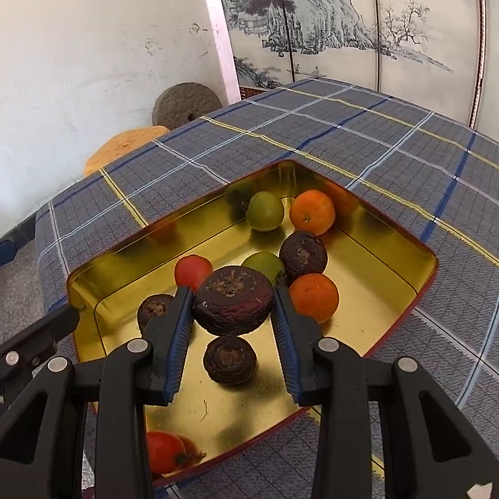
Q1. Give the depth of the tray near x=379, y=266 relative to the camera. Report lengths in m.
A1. ~0.205 m.

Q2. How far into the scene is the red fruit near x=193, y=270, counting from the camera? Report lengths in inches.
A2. ~8.1 in.

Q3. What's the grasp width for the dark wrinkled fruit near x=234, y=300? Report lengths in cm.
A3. ~3.1 cm.

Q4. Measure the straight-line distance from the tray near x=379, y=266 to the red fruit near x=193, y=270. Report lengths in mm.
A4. ~155 mm.

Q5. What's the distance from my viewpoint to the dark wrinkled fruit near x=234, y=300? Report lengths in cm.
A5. ~10.4 cm.

